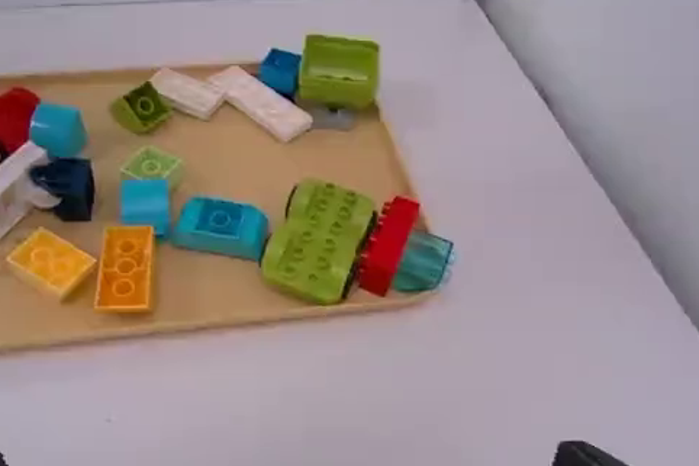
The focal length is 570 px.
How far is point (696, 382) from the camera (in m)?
0.368
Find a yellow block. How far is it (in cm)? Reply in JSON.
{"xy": [45, 260], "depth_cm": 36.1}
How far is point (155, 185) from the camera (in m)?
0.394
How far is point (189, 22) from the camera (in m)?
0.578
